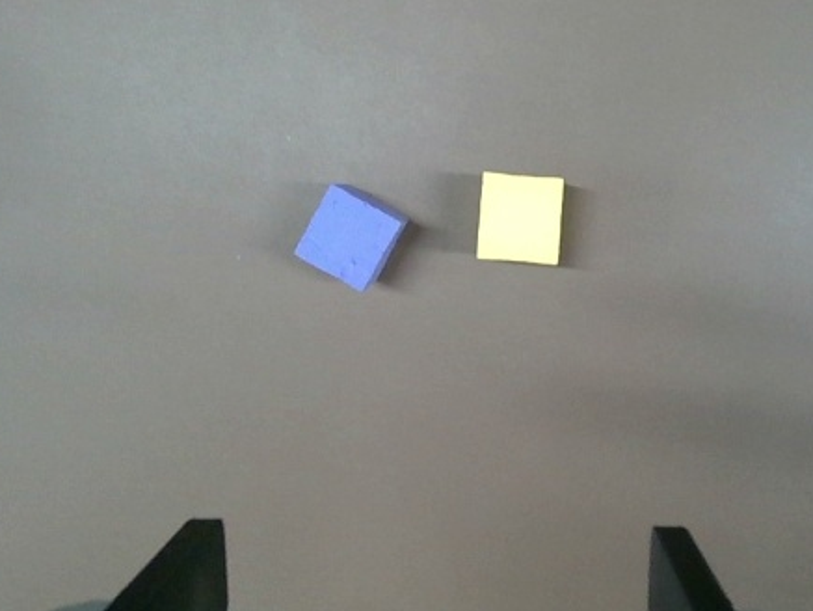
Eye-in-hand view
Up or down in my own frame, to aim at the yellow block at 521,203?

up

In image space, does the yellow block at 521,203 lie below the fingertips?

no

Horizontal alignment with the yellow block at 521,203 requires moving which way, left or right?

right

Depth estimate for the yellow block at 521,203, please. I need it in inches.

20.8 inches

